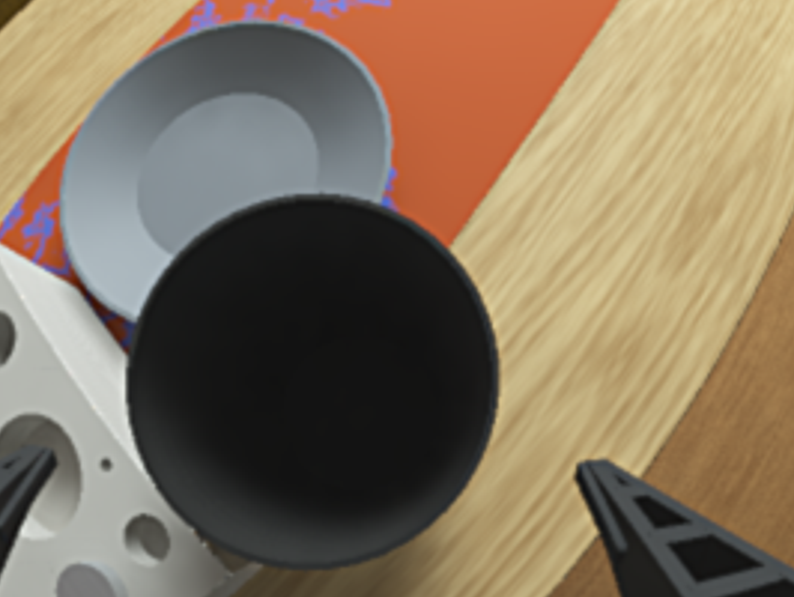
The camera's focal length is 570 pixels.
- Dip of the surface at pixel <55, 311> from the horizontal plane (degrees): 90
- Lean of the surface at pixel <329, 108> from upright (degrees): 62
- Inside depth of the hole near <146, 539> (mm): 12
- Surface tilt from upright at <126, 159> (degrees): 66
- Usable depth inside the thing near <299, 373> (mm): 123
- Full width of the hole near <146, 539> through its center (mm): 19
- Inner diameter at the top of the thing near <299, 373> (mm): 95
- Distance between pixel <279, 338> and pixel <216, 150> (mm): 129
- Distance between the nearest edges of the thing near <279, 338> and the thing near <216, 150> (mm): 13
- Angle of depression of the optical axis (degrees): 74
